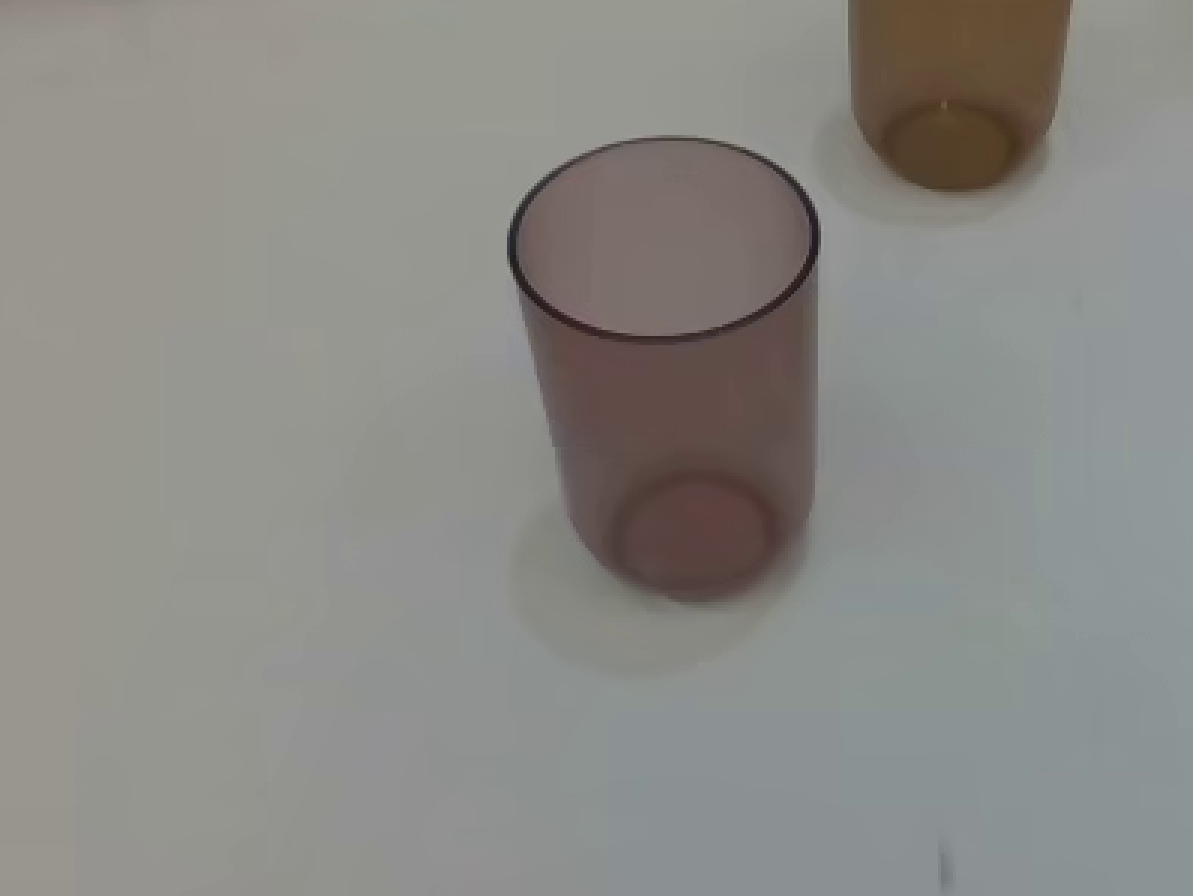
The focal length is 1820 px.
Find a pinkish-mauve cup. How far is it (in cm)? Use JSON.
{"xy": [672, 364], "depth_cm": 37.6}
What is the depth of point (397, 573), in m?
0.447
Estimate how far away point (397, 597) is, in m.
0.441
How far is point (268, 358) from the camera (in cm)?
49.8
